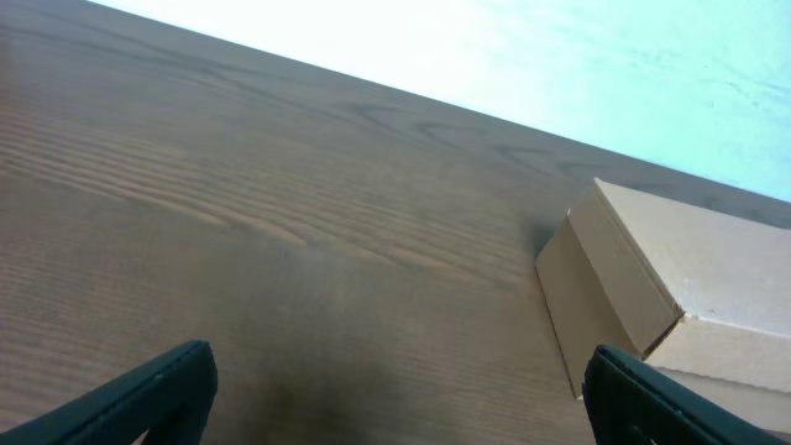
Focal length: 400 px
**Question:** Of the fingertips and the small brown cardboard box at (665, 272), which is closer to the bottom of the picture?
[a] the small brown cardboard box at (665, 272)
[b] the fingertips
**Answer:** b

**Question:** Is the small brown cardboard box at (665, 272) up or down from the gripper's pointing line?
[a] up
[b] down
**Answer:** b

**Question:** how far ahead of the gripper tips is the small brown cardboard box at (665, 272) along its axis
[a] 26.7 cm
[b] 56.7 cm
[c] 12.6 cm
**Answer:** c

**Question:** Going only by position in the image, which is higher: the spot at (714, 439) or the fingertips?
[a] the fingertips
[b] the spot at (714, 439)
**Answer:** a

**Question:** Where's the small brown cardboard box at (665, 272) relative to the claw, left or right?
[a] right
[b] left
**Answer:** a

